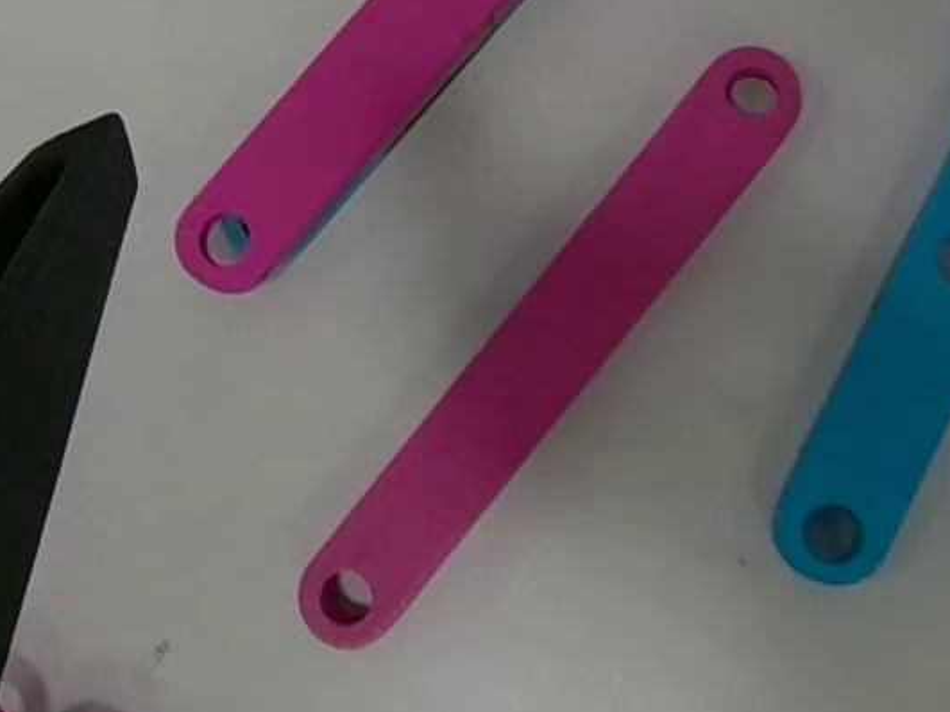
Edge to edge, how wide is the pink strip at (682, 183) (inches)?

Approximately 0.7 in

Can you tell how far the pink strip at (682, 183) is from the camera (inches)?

Approximately 8.0 in

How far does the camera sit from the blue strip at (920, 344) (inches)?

Approximately 7.6 in

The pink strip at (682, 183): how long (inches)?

Approximately 5.0 in

